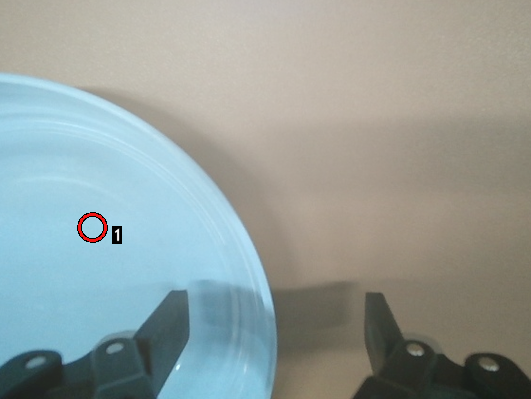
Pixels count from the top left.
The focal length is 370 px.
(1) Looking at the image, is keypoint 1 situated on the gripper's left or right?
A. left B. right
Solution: A. left
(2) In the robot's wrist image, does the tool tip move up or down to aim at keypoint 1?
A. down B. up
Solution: B. up
